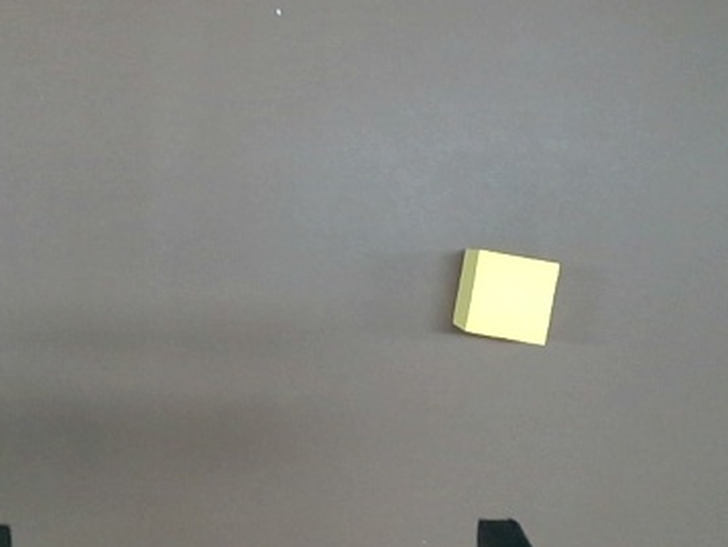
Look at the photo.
What's the 3D distance the loose yellow block at (509, 295) to the surface at (358, 316)? Roughly is fine.
Approximately 0.13 m.
How far does the loose yellow block at (509, 295) lie from the point of view of this shot? Roughly is fine.
The depth is 0.59 m.
is the surface at (358, 316) further away than 0.3 m from cam
yep
distance the surface at (602, 377) and the surface at (503, 29)
Roughly is fine.
Best guess: 0.29 m.
Is the surface at (13, 316) less than 0.88 m out from the lens?
yep
Depth to the surface at (503, 29), please. Roughly is fine.
I'd estimate 0.64 m.
Along the viewing direction, how far away is the surface at (45, 403)? Roughly is fine.
Close to 0.64 m.
Could you work out the distance between the surface at (267, 257) and the surface at (45, 403)? Roughly is fine.
I get 0.22 m.
